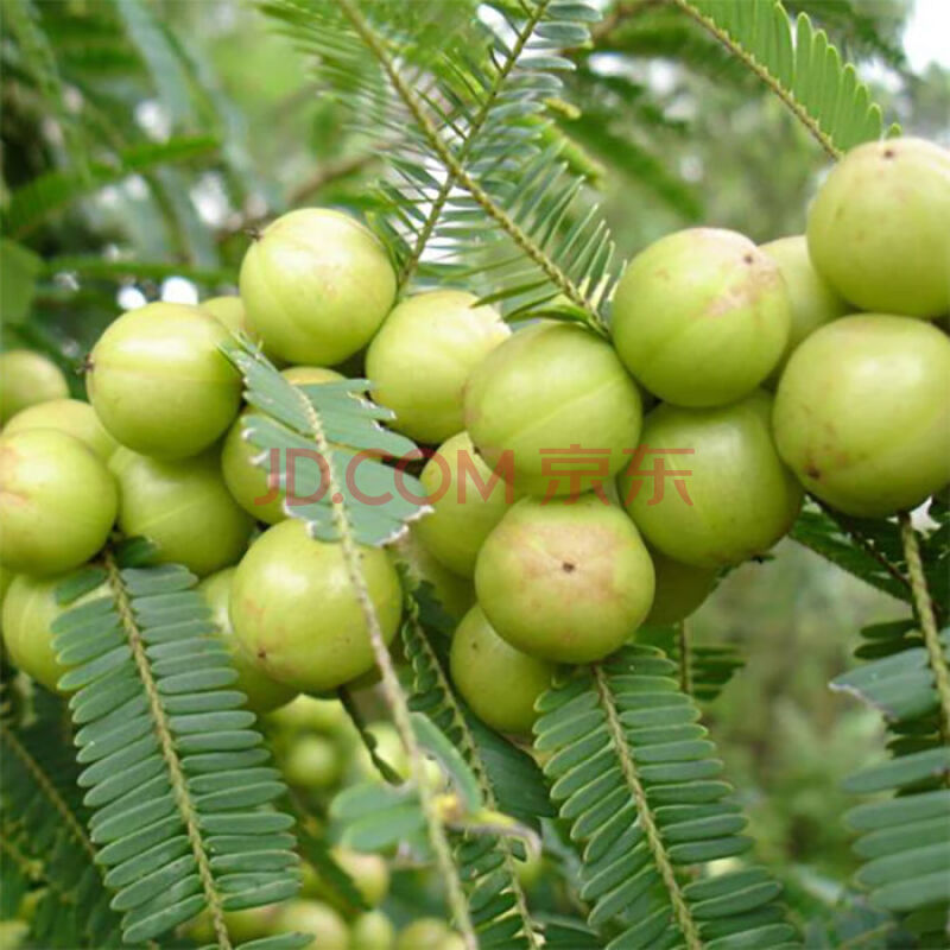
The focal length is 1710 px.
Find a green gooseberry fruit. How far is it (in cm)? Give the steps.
Pixel: (565, 580)
Opposite edges: (475, 568), (651, 589)
Size in the image = √((651 − 475)² + (589 − 568)²) = 177 px
Actual size ≈ 2.8 cm
Distance from the camera = focal length × actual size / size in the image = 1710 × 2.8 / 177 = 27.1 cm
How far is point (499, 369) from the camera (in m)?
0.272
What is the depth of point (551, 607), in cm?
26.9
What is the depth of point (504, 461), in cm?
27.2
